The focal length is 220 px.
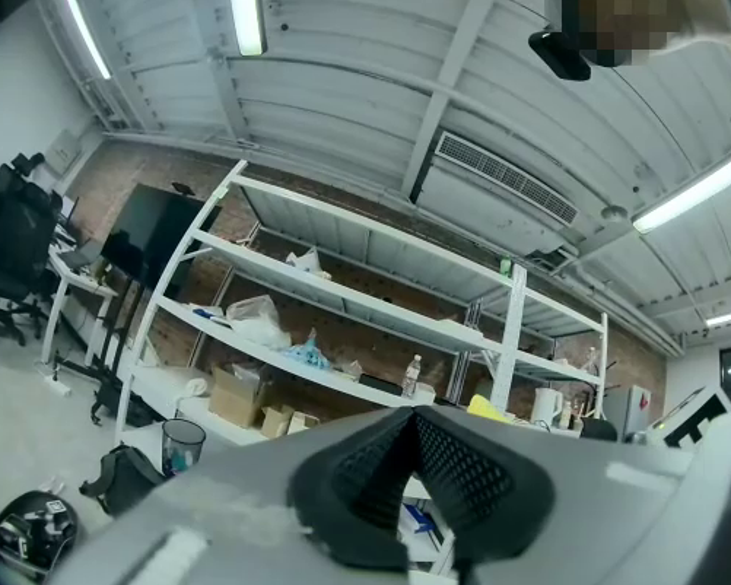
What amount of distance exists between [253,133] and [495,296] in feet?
9.516

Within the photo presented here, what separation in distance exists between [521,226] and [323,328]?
5.760ft

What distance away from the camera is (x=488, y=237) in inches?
69.30

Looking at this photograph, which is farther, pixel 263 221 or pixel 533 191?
pixel 263 221

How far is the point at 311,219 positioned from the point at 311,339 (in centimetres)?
75.9

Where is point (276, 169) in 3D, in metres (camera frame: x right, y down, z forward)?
(-0.895, -1.180, 1.976)

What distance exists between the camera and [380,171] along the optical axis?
2.002 m

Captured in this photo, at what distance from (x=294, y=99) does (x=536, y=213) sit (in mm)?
2241

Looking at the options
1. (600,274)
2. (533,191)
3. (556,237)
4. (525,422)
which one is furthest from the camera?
(600,274)

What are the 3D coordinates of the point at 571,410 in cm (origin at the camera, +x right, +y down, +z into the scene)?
(143.4, 87.1, 104.6)

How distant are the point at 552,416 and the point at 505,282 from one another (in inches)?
37.35

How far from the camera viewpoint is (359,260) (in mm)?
1701

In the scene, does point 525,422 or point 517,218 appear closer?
point 525,422

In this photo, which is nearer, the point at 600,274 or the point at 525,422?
the point at 525,422

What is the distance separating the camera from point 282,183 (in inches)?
76.09

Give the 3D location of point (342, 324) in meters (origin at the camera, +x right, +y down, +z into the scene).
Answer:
(-0.173, 0.234, 1.619)

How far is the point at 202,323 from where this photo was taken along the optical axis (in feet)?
3.226

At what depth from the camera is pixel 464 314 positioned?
167.2 centimetres

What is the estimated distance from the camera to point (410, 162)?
1552 millimetres

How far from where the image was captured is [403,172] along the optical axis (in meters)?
1.896

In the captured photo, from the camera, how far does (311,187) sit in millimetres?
1938

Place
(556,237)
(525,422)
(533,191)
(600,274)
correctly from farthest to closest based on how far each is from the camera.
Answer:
(600,274) > (556,237) > (533,191) > (525,422)

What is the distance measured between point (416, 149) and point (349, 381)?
1.583 m
